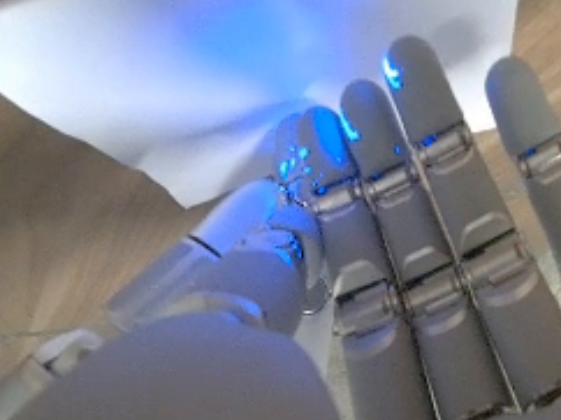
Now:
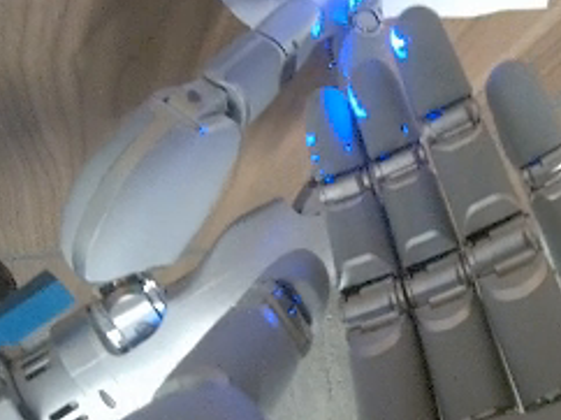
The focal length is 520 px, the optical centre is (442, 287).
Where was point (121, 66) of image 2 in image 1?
[31, 191]
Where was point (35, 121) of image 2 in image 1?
out of view
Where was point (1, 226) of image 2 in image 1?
out of view
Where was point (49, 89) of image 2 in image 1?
out of view
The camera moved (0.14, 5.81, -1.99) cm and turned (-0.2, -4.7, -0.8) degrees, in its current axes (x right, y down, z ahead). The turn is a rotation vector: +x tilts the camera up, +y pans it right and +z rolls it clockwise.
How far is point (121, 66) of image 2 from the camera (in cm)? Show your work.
Same point in image 1: (31, 191)
Lens distortion: small, but non-square pixels can throw off triangulation
Estimated depth ≈ 25.1 cm
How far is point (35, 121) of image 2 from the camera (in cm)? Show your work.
Same point in image 1: out of view, so can't triangulate
Estimated depth ≈ 27.7 cm
